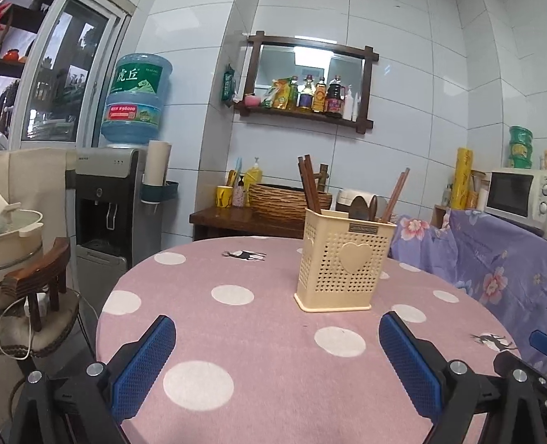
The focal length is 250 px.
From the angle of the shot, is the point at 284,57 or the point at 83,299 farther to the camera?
the point at 284,57

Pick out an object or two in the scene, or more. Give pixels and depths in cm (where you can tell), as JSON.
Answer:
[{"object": "water dispenser", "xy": [111, 201]}, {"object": "microwave", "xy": [524, 196]}, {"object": "purple floral cloth", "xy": [524, 271]}, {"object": "wall shelf", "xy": [310, 77], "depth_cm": 122.8}, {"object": "woven basket", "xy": [288, 203], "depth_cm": 100.0}]

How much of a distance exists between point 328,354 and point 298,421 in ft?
0.374

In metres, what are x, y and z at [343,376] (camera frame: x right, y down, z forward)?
(0.078, 0.171, 0.236)

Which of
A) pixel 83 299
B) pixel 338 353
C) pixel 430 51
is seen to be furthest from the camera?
pixel 430 51

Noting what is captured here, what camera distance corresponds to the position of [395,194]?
412mm

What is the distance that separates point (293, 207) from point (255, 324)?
2.348 ft

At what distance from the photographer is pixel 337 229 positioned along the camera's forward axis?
35.1 centimetres

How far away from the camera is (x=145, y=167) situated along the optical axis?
0.841 m

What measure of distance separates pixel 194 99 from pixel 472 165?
5.183ft

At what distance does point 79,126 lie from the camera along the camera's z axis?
80.0 centimetres

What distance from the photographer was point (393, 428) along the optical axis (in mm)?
157

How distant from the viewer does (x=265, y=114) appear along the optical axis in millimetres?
1358

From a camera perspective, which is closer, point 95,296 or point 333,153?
point 95,296

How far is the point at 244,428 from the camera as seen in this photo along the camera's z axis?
0.518ft

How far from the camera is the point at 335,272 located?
0.370 meters

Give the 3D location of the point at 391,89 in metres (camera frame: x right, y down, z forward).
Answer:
(0.693, -0.811, 1.248)

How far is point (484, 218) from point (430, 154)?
586 mm
